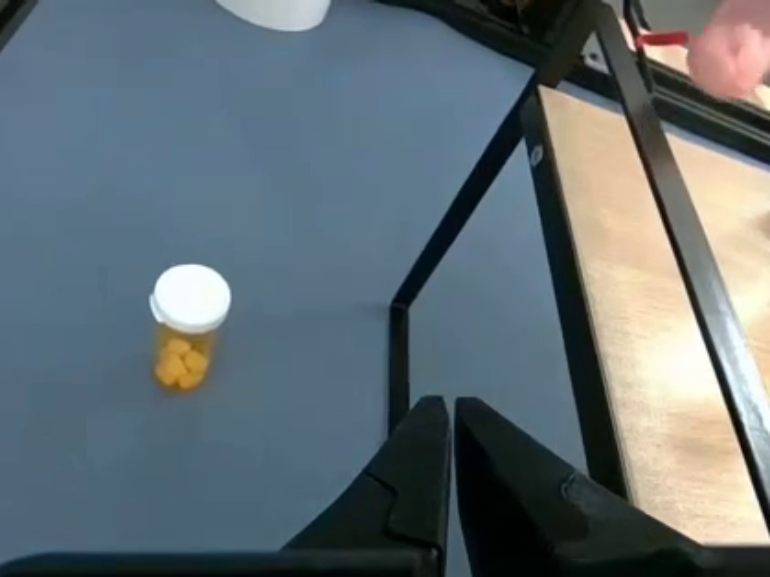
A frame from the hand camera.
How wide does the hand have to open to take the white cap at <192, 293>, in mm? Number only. 26
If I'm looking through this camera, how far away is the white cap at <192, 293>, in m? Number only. 0.214
